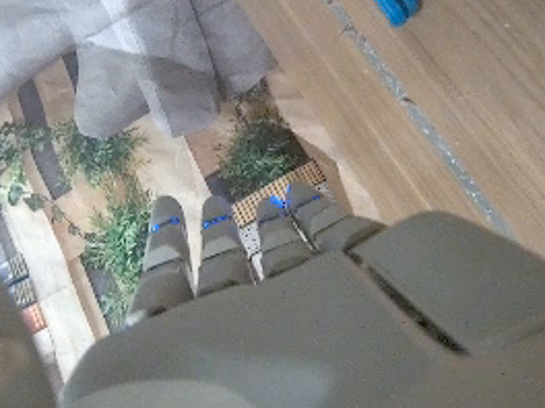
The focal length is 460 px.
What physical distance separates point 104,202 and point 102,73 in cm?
17.2

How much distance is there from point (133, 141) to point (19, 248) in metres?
0.194

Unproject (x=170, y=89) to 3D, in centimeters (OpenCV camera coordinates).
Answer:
(-13.4, -13.6, 57.5)

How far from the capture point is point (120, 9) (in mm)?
608

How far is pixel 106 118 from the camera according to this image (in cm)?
56.3

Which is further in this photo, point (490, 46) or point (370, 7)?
point (370, 7)

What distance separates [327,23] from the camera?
345 mm

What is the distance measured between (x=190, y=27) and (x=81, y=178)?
0.768ft

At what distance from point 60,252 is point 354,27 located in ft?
1.418

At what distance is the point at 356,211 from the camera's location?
553mm

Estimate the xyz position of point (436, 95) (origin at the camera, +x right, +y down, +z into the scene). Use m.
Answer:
(0.086, -0.055, 0.265)

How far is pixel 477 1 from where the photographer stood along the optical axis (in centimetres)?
18.9

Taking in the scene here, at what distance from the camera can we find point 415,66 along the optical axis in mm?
267

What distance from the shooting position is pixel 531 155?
22.3cm

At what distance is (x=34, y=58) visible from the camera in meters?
0.615

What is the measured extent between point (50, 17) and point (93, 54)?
8.4cm

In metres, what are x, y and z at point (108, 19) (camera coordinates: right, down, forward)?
(-0.233, -0.240, 0.611)

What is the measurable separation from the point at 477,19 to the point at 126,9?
1.747 ft

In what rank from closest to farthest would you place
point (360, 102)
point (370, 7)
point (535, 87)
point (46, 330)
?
point (535, 87) < point (370, 7) < point (360, 102) < point (46, 330)

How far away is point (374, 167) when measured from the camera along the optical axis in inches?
18.16

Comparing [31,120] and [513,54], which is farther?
[31,120]

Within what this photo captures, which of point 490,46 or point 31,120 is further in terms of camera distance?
point 31,120

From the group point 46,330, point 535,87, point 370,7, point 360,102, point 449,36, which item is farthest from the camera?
point 46,330
